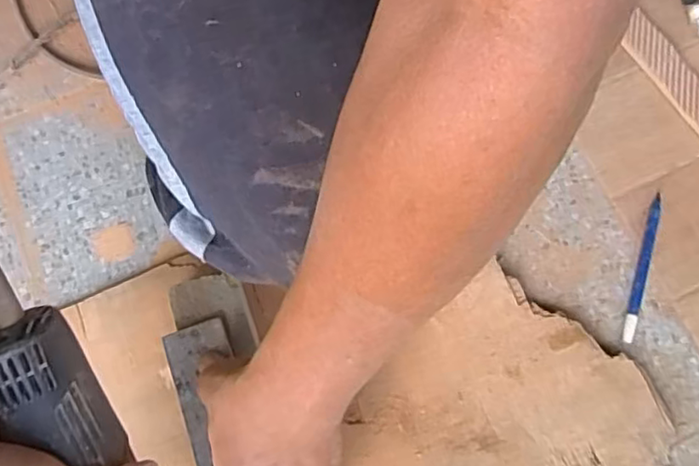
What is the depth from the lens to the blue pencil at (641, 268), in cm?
54.5
